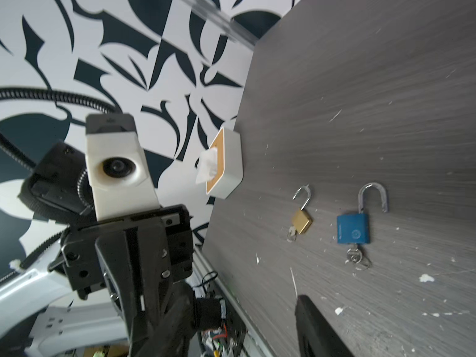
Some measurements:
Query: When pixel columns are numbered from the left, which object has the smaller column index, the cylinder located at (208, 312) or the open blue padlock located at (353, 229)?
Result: The cylinder
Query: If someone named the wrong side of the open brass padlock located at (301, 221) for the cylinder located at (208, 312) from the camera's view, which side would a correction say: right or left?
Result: Left
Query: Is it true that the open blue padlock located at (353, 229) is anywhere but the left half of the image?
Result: Yes
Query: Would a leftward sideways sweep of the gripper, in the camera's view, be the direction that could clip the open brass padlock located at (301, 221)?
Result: No
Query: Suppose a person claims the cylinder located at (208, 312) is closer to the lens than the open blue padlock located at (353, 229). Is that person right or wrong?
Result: Wrong
